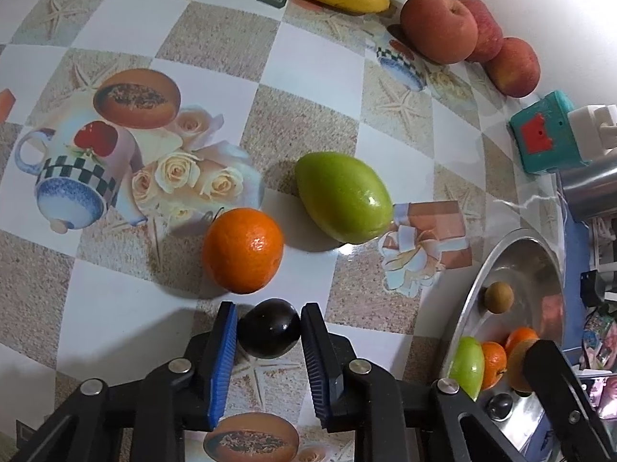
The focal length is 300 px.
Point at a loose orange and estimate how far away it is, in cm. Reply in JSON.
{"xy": [243, 250], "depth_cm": 11.3}
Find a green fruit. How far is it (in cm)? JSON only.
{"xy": [344, 197], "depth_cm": 12.7}
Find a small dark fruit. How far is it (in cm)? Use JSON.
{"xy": [269, 328], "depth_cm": 11.4}
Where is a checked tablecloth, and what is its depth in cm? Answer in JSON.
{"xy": [309, 53], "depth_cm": 17.0}
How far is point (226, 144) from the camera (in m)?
0.15
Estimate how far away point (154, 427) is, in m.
0.05
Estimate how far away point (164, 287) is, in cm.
13.5
